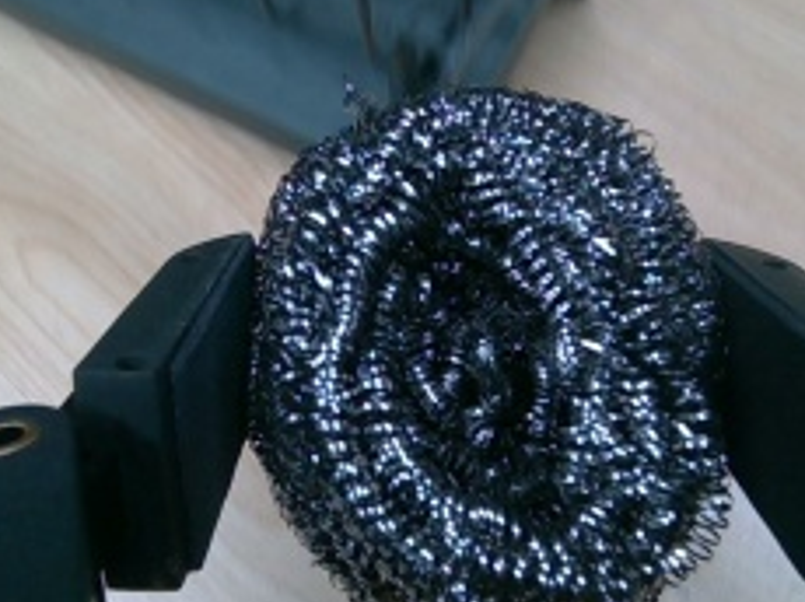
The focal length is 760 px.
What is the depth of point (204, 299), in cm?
8.3
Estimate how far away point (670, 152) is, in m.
0.206
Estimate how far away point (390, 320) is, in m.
0.086
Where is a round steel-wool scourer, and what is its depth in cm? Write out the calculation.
Position in the image: (481, 421)
Endpoints: (254, 382), (716, 363)
Size in the image = √((716 − 254)² + (382 − 363)²) = 462 px
Actual size ≈ 5.3 cm
Distance = focal length × actual size ÷ size in the image = 760 × 5.3 ÷ 462 = 8.7 cm
